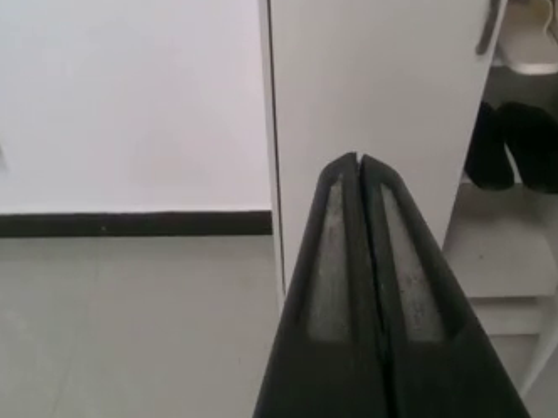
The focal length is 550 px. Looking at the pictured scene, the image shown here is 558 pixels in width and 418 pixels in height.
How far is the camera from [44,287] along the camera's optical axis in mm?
1102

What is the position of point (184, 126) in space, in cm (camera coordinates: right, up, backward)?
(-16.7, 14.6, -98.3)

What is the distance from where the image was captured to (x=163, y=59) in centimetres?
88.7

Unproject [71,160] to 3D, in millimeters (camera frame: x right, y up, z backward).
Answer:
(-383, 91, -1044)

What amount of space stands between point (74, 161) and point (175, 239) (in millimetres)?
252

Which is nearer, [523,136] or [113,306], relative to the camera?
[523,136]

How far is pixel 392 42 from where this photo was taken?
56.2 centimetres

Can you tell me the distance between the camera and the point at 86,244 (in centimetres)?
116.4

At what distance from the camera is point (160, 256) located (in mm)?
1139

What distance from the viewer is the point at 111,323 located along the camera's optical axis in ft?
3.439

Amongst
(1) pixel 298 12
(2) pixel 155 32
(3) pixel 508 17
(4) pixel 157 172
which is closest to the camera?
(1) pixel 298 12

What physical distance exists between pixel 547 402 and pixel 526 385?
0.050m

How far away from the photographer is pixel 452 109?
62.4cm

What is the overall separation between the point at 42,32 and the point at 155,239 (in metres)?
0.464

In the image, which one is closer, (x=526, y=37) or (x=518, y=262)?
(x=526, y=37)

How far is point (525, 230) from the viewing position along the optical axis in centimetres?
99.2

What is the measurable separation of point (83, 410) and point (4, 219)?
438 mm

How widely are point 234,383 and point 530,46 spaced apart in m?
0.702

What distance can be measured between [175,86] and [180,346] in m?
0.460

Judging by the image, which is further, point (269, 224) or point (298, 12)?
point (269, 224)

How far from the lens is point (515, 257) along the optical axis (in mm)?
957

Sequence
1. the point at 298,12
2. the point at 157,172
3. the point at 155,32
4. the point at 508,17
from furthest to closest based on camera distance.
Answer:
the point at 157,172 > the point at 155,32 > the point at 508,17 > the point at 298,12

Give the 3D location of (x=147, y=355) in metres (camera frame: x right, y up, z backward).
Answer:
(-0.234, -0.260, -1.005)
